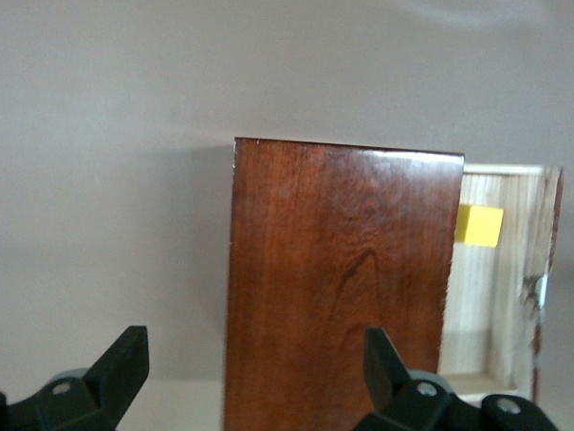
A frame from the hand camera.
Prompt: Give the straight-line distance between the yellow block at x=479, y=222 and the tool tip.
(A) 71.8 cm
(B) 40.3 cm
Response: B

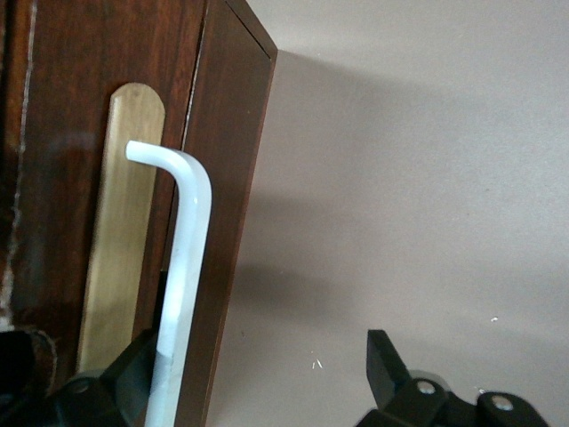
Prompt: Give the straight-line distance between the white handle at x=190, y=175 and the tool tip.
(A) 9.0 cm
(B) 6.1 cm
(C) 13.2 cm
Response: A

